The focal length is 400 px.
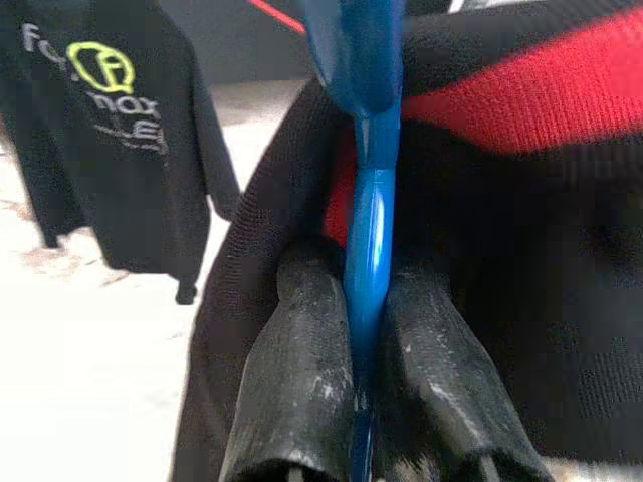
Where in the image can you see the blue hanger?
(368, 260)

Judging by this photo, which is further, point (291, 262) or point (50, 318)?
point (50, 318)

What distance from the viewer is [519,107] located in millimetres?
67

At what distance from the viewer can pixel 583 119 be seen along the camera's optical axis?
66 millimetres

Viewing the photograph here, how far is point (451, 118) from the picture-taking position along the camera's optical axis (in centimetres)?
7.5

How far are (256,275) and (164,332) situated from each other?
838 millimetres

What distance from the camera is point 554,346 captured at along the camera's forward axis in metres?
0.086

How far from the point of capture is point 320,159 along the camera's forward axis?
8.5 cm

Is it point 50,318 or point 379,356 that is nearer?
point 379,356

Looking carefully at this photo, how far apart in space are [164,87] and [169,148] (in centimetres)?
8.1

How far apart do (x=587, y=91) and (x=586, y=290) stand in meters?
0.041

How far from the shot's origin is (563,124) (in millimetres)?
68

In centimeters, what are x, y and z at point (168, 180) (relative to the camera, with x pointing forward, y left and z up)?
(55.6, 21.0, 8.9)

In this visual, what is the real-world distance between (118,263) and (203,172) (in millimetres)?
310

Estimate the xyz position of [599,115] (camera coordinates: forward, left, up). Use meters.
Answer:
(0.065, -0.045, 0.021)

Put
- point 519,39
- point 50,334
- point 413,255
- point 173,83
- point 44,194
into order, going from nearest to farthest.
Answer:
point 519,39 < point 413,255 < point 173,83 < point 44,194 < point 50,334

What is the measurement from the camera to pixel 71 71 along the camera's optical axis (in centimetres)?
47.9

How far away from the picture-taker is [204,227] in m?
0.613
